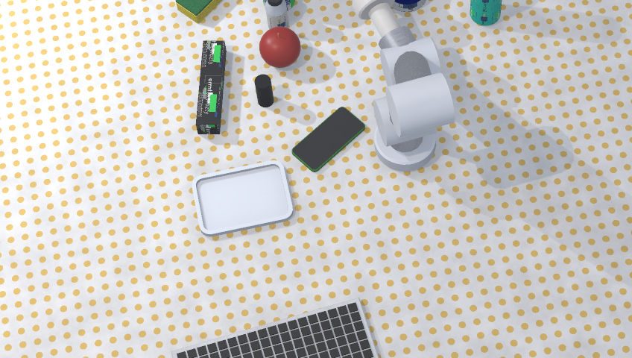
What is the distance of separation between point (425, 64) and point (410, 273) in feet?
1.282

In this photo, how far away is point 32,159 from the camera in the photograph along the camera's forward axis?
9.810ft

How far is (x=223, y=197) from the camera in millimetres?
2923

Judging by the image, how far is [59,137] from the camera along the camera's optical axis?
9.876ft

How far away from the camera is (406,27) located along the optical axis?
117.35 inches

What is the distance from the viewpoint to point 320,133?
2.972 meters

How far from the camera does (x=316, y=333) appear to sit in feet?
9.083

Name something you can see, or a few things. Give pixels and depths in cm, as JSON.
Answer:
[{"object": "cylinder", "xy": [264, 90], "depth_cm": 296.1}, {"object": "box", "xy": [211, 87], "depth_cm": 300.0}]

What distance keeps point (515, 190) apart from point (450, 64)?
0.308 metres

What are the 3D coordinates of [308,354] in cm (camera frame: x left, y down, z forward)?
(1.3, 31.6, 274.7)

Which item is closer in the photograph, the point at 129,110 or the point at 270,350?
the point at 270,350

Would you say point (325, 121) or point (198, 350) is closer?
point (198, 350)

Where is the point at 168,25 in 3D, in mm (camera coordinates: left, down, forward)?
(303, -314, 3122)

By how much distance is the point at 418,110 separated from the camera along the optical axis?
102.71 inches

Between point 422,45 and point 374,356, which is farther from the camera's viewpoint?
point 422,45

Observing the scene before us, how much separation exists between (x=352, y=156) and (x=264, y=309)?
0.357 metres

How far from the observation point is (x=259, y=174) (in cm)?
294.3

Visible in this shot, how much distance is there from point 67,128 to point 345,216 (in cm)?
58.8
